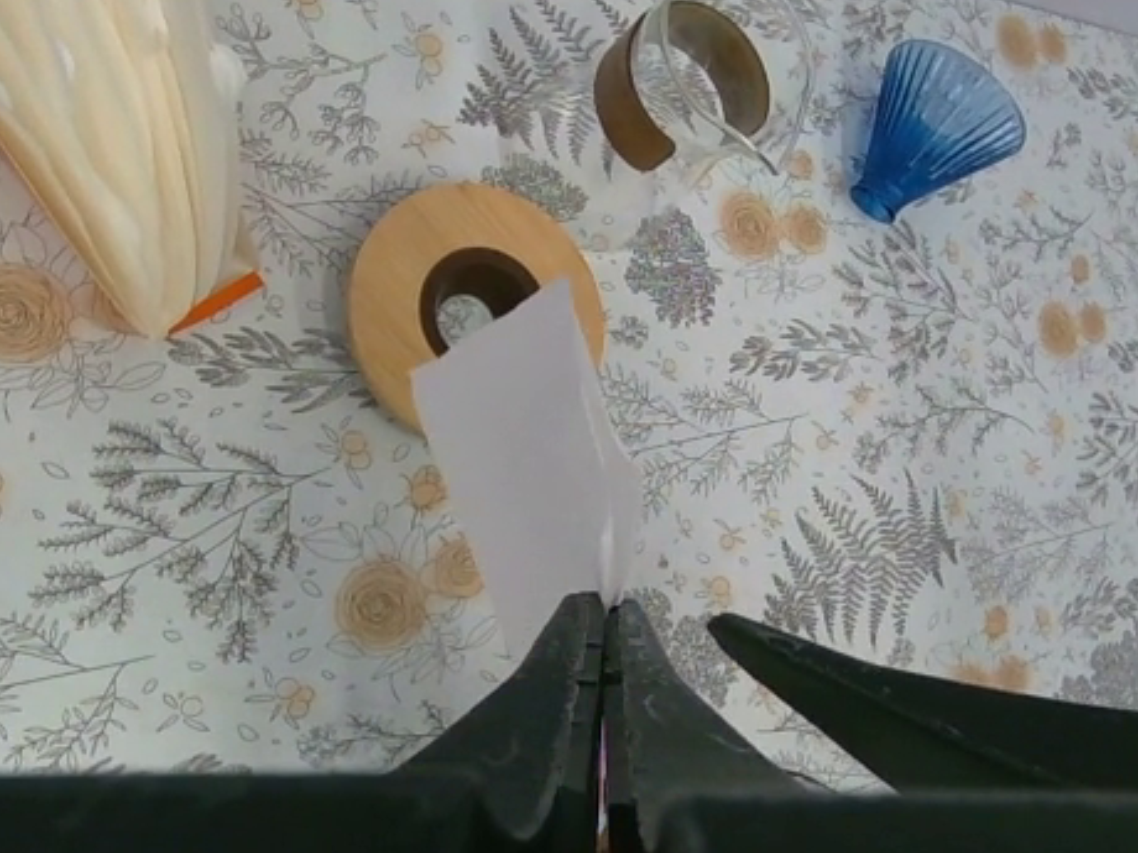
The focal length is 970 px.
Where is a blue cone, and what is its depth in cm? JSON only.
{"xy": [946, 124], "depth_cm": 54.1}
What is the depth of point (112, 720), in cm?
36.7
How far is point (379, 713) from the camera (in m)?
0.416
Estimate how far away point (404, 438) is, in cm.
43.2
